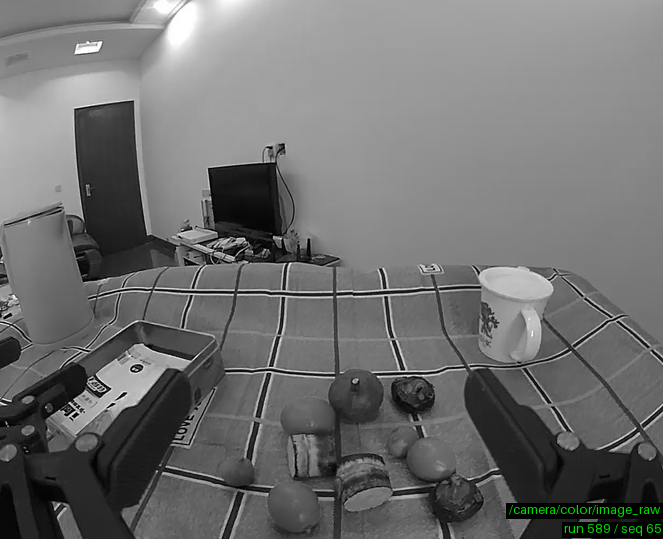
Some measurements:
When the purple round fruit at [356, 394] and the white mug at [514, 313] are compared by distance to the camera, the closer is the purple round fruit.
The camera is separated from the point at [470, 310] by 0.5 metres.
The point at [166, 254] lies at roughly 3.6 metres from the camera.
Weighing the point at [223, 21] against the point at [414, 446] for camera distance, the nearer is the point at [414, 446].
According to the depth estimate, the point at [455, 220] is 1.3 metres from the camera.
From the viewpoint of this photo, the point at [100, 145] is 3.3 metres away.
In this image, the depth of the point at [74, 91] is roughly 2.8 metres.
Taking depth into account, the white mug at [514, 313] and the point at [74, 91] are 4.9 metres apart.
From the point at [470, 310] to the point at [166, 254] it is 3.9 metres.
